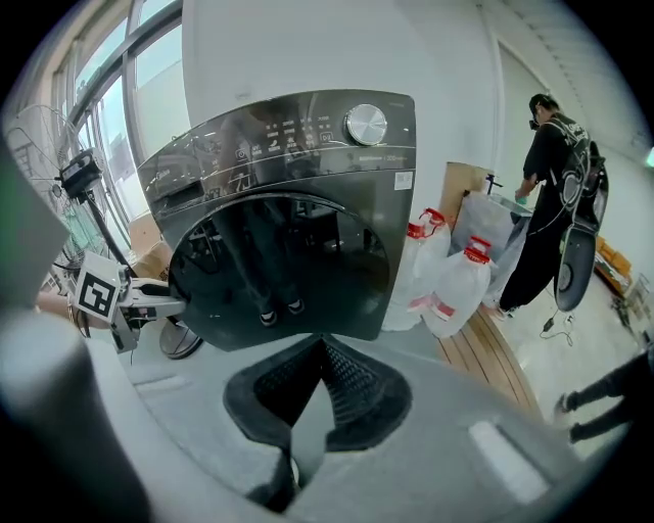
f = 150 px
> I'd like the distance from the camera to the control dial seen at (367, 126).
181mm
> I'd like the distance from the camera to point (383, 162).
229mm
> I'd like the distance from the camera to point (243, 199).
243mm
